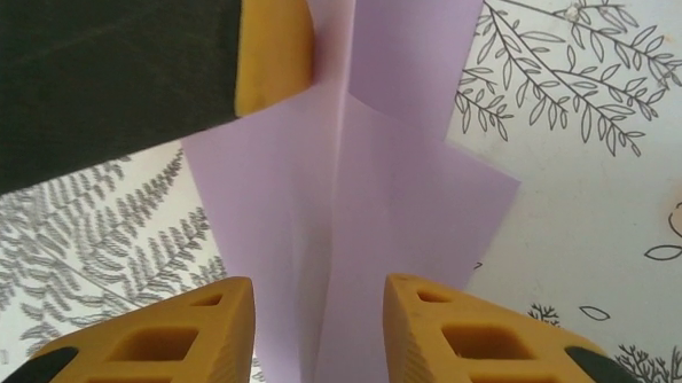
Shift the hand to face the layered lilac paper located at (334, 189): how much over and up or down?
right by 4 mm and up by 3 mm
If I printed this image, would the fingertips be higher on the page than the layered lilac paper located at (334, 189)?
no
